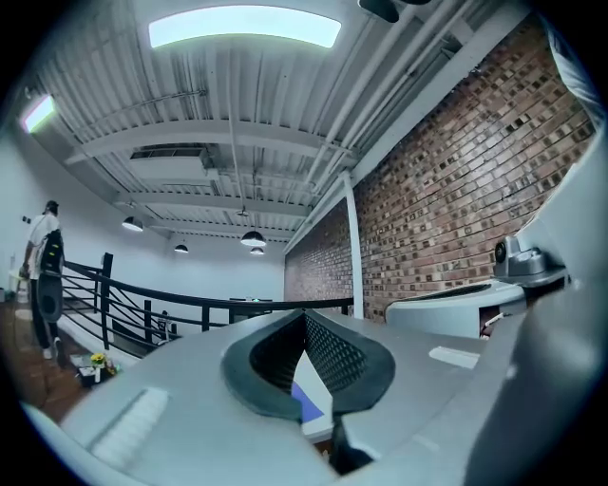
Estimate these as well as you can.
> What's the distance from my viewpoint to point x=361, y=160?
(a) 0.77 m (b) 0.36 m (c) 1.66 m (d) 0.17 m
c
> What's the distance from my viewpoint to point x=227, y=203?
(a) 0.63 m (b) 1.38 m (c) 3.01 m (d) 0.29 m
c
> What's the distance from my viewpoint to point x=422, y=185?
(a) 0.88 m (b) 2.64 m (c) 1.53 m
a
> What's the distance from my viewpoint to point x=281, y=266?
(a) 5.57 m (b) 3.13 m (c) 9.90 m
a
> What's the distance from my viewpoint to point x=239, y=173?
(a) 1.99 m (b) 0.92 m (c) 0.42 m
a
